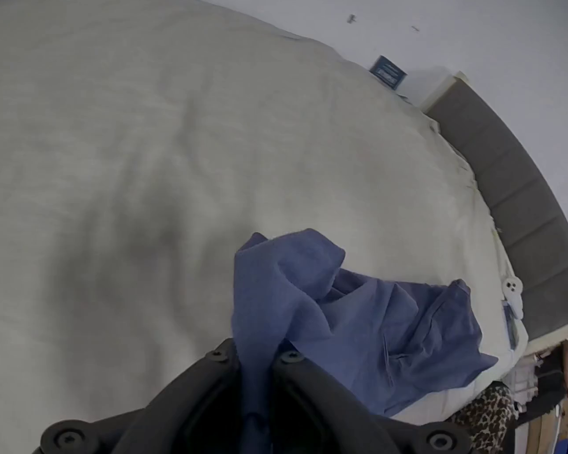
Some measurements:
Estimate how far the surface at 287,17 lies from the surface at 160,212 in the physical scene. It's about 101.7 cm.
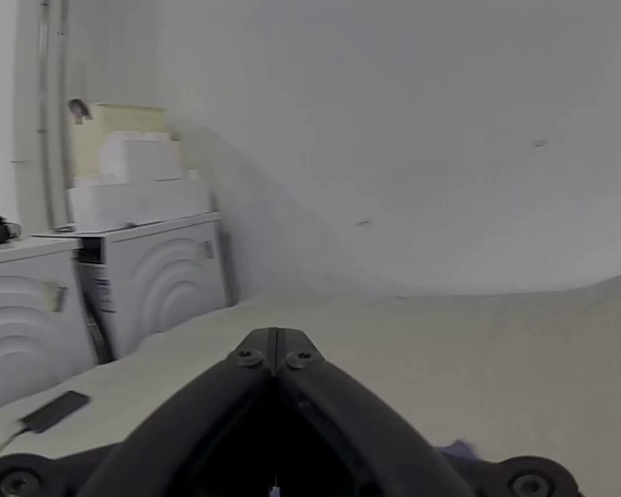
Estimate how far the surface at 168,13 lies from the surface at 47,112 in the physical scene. It's about 84.6 cm.
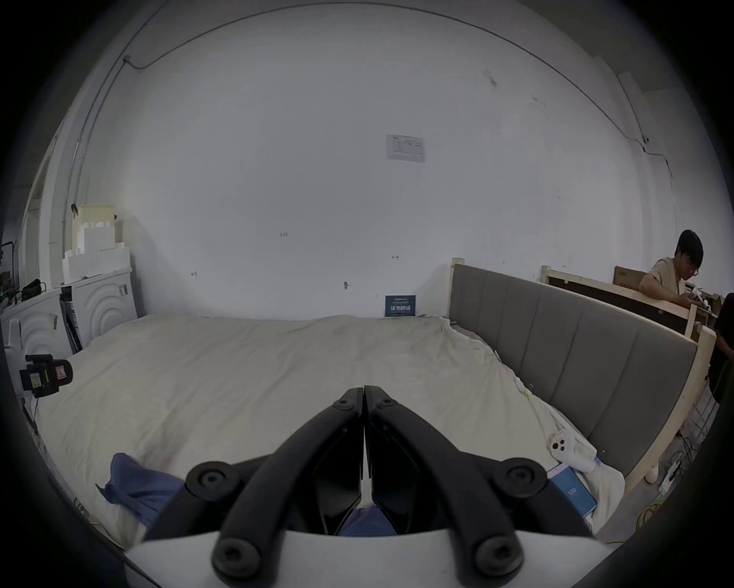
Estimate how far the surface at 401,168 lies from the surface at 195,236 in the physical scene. It's about 130.2 cm.
